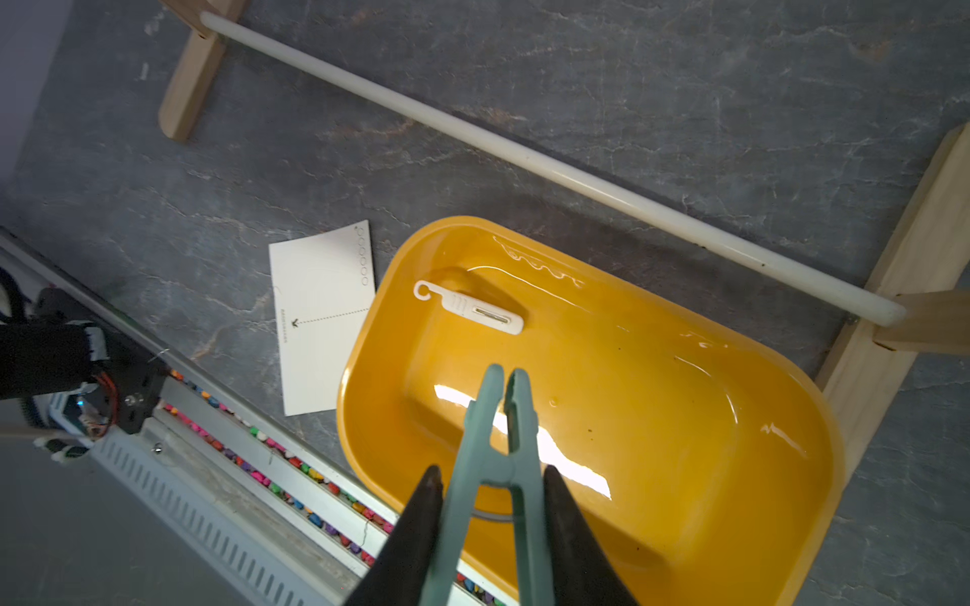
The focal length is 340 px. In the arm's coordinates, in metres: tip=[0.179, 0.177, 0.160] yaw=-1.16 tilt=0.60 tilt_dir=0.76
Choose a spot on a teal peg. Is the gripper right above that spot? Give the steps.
Teal peg: at (479, 422)
Spot straight below the gripper: (489, 488)
Gap right in the picture ≈ -0.001 m
Gap up in the picture ≈ 0.018 m
Picture right, in the arm's axes = (cos(yaw), sin(yaw)) = (cos(-1.16), sin(-1.16)) = (0.399, -0.917)
Picture up, in the arm's axes = (-sin(yaw), cos(yaw)) = (0.917, 0.399)
Move = gap right × picture right + gap up × picture up = -0.001 × (0.399, -0.917) + 0.018 × (0.917, 0.399) = (0.016, 0.008) m
Target = tip + move = (0.179, 0.177) + (0.016, 0.008) = (0.195, 0.185) m
Length of the move = √(0.016² + 0.008²) = 0.018 m
Lined up (within 0.02 m)? 0.018 < 0.02, so yes
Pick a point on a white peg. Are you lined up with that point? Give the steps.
White peg: at (473, 310)
Spot straight below the gripper: (489, 488)
Gap right in the picture ≈ -0.041 m
Gap up in the picture ≈ 0.055 m
Picture right, in the arm's axes = (cos(yaw), sin(yaw)) = (cos(-1.16), sin(-1.16)) = (0.399, -0.917)
Picture up, in the arm's axes = (-sin(yaw), cos(yaw)) = (0.917, 0.399)
Move = gap right × picture right + gap up × picture up = -0.041 × (0.399, -0.917) + 0.055 × (0.917, 0.399) = (0.034, 0.060) m
Target = tip + move = (0.179, 0.177) + (0.034, 0.060) = (0.213, 0.237) m
Length of the move = √(0.034² + 0.060²) = 0.069 m
Lined up (within 0.02 m)? 0.069 ≥ 0.02, so no
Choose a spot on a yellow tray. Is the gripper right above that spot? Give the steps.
Yellow tray: at (340, 410)
Spot straight below the gripper: (489, 488)
Gap right in the picture ≈ -0.112 m
Gap up in the picture ≈ -0.004 m
Picture right, in the arm's axes = (cos(yaw), sin(yaw)) = (cos(-1.16), sin(-1.16)) = (0.399, -0.917)
Picture up, in the arm's axes = (-sin(yaw), cos(yaw)) = (0.917, 0.399)
Move = gap right × picture right + gap up × picture up = -0.112 × (0.399, -0.917) + (-0.004) × (0.917, 0.399) = (-0.048, 0.101) m
Target = tip + move = (0.179, 0.177) + (-0.048, 0.101) = (0.131, 0.278) m
Length of the move = √((-0.048)² + 0.101²) = 0.112 m
Lined up (within 0.02 m)? 0.112 ≥ 0.02, so no
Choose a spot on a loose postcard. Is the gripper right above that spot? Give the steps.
Loose postcard: at (320, 319)
Spot straight below the gripper: (489, 488)
Gap right in the picture ≈ -0.184 m
Gap up in the picture ≈ 0.049 m
Picture right, in the arm's axes = (cos(yaw), sin(yaw)) = (cos(-1.16), sin(-1.16)) = (0.399, -0.917)
Picture up, in the arm's axes = (-sin(yaw), cos(yaw)) = (0.917, 0.399)
Move = gap right × picture right + gap up × picture up = -0.184 × (0.399, -0.917) + 0.049 × (0.917, 0.399) = (-0.028, 0.188) m
Target = tip + move = (0.179, 0.177) + (-0.028, 0.188) = (0.151, 0.365) m
Length of the move = √((-0.028)² + 0.188²) = 0.190 m
Lined up (within 0.02 m)? 0.190 ≥ 0.02, so no
